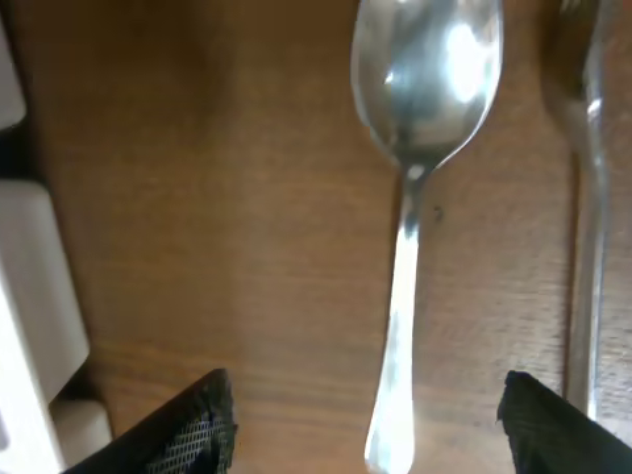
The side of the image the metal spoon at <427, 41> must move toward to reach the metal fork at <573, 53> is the right.
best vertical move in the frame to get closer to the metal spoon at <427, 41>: up
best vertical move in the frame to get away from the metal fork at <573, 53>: down
